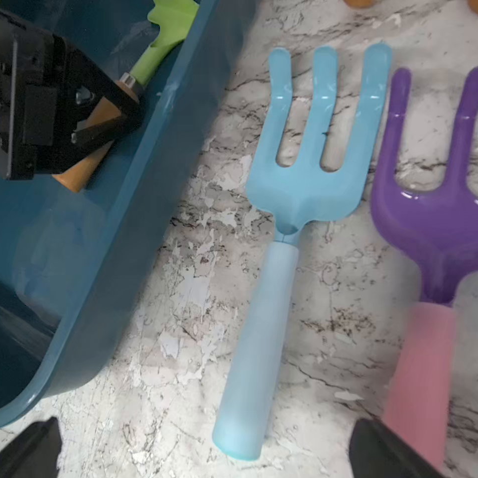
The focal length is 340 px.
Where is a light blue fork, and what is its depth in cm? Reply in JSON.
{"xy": [304, 193], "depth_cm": 18.8}
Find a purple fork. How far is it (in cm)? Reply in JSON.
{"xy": [460, 235], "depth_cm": 15.4}
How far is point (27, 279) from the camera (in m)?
0.26
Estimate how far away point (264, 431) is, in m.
0.16
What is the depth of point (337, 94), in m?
0.20
